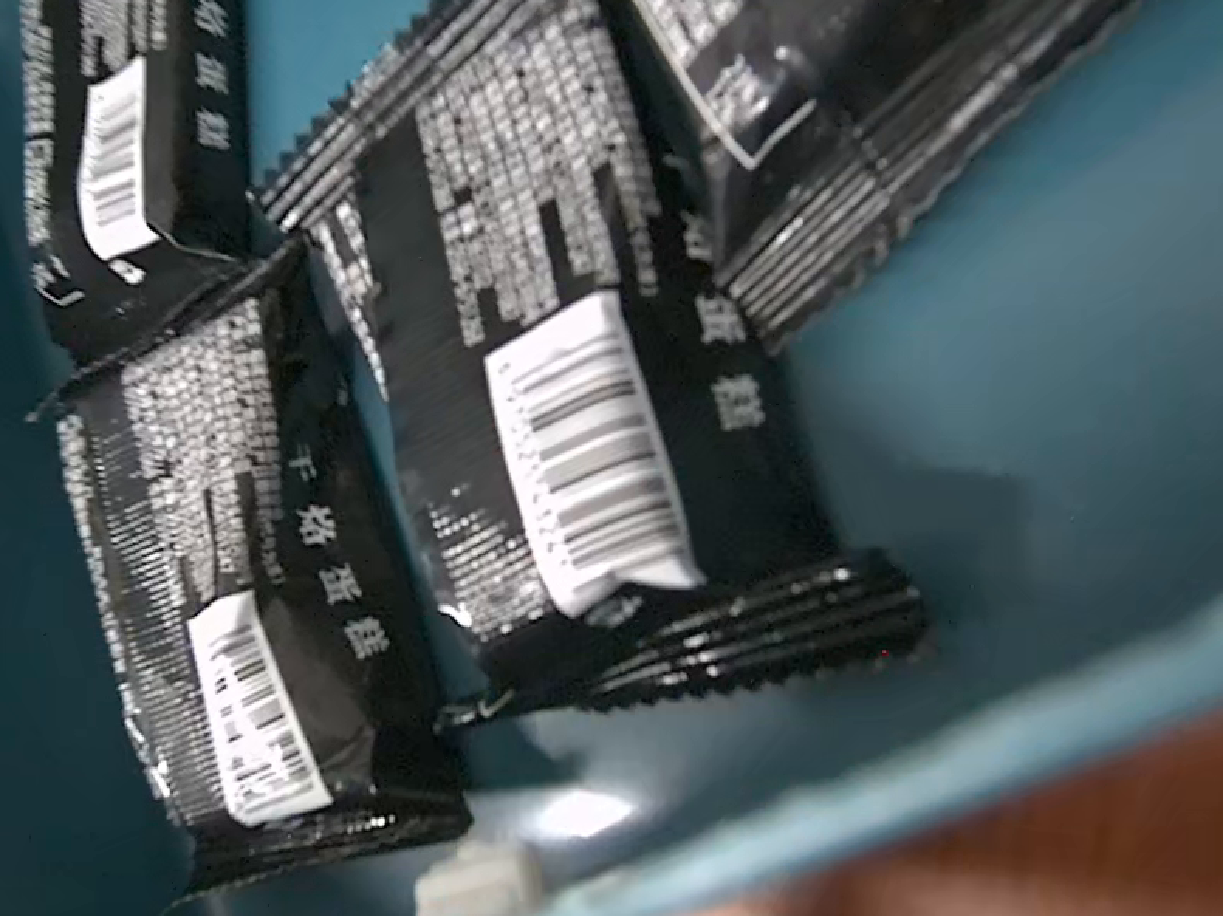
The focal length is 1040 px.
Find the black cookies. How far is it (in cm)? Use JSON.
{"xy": [565, 392], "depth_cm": 9.8}
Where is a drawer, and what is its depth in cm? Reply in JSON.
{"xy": [1149, 358], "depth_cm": 8.0}
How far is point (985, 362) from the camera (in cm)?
8.8
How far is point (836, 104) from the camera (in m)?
0.08
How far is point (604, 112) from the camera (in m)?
0.10
